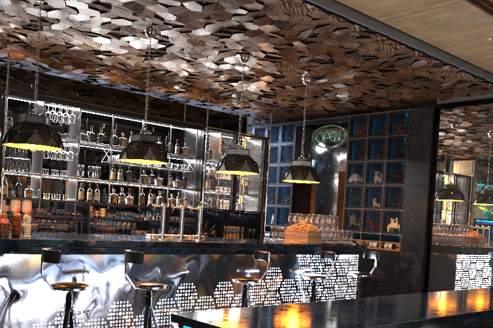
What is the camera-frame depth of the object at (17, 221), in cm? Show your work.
Edges: (17, 208), (15, 238)
Real span parallel to the image plane ~ 29.5 cm
Span in the image = sqrt((17 - 15)**2 + (238 - 208)**2) = 30 px
Focal length ~ 580 px
Depth = focal length * real span / span in the image = 580 * 29.5 / 30 = 570.3 cm
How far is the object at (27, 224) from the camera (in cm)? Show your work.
Edges: (29, 210), (28, 238)
Real span parallel to the image plane ~ 26.5 cm
Span in the image = sqrt((29 - 28)**2 + (238 - 210)**2) = 28 px
Depth = focal length * real span / span in the image = 580 * 26.5 / 28 = 548.9 cm
